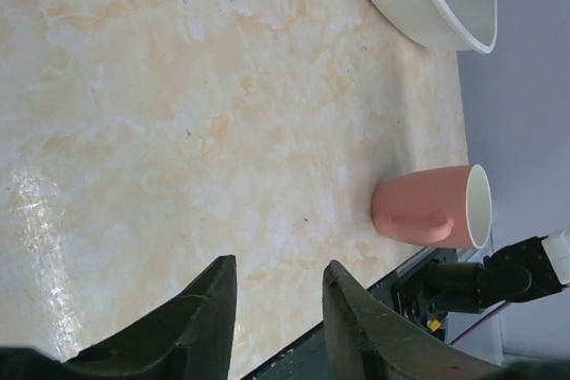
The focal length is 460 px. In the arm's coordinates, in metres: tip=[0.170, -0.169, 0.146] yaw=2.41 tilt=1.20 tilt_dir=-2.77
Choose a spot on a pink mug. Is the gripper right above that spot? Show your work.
Pink mug: at (425, 212)
Where the gripper would land: (74, 267)
Offset right in the picture ≈ 0.304 m
Offset up in the picture ≈ 0.050 m
Picture right, in the arm's axes = (cos(yaw), sin(yaw)) = (cos(2.41), sin(2.41)) = (-0.744, 0.668)
Picture up, in the arm's axes = (-sin(yaw), cos(yaw)) = (-0.668, -0.744)
Move = offset right × picture right + offset up × picture up = 0.304 × (-0.744, 0.668) + 0.050 × (-0.668, -0.744) = (-0.260, 0.166) m
Goal = tip + move = (0.170, -0.169) + (-0.260, 0.166) = (-0.090, -0.003) m
Distance to move = √((-0.260)² + 0.166²) = 0.308 m
Lined up (within 0.02 m)? 0.308 ≥ 0.02, so no
